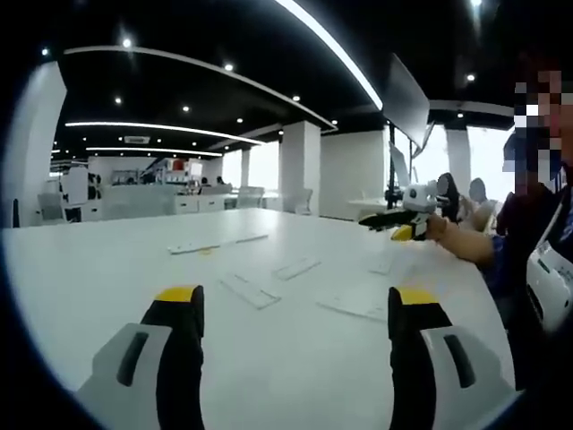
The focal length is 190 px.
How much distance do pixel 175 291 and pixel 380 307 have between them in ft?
0.802

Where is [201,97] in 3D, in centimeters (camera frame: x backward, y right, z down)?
(-301.0, -188.6, -239.2)

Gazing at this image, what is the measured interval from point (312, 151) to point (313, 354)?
4.644 m

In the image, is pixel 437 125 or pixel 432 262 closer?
pixel 432 262

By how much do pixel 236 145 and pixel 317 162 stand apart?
296.3 centimetres

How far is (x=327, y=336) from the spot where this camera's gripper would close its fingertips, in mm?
102

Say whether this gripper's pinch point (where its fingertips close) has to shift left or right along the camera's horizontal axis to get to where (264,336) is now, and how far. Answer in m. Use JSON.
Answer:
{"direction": "left", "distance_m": 0.029}

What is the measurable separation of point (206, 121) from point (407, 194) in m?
5.129

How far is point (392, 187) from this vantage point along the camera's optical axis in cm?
99.7

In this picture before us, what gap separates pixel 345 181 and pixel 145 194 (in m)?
4.594

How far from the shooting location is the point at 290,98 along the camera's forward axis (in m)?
3.400

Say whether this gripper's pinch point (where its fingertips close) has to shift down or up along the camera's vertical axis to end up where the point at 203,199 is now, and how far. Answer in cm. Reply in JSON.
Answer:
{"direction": "up", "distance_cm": 27.6}

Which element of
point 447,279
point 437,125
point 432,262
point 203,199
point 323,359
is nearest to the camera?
point 323,359

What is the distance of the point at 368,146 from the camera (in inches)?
175.67

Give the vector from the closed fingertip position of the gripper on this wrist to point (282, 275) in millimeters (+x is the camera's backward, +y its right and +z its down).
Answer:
(-214, -19, 63)

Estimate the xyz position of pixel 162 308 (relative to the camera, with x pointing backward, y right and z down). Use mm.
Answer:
(-67, -64, 46)

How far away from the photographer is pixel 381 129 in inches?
166.57

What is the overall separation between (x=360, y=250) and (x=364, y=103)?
4100 millimetres

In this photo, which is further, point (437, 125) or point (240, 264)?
point (437, 125)

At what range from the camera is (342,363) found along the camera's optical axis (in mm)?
130

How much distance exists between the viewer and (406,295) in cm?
8.4

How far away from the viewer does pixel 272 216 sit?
110.7 centimetres

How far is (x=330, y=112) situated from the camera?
4.053 m

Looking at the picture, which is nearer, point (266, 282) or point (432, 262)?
point (266, 282)

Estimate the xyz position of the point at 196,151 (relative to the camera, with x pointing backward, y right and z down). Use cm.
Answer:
(-555.5, -328.5, -209.7)

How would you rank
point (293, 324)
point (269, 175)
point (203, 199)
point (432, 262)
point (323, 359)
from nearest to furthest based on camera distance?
point (323, 359)
point (293, 324)
point (432, 262)
point (203, 199)
point (269, 175)

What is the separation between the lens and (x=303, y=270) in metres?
0.361
